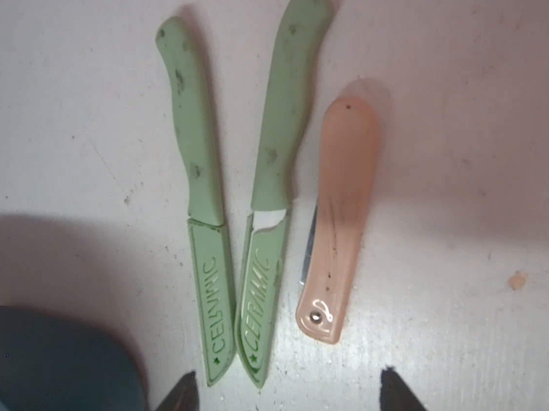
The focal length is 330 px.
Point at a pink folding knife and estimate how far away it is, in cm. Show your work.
Pixel: (341, 216)
Edge pixels: (323, 342), (357, 96)
Size in pixels = sqrt((357 - 323)^2 + (342 - 96)^2) = 248 px
Real size: about 10.3 cm
Distance from the camera = focal length * real size / size in pixels = 330 * 10.3 / 248 = 13.7 cm
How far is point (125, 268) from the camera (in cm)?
19.3
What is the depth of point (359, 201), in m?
0.138
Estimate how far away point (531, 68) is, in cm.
12.0
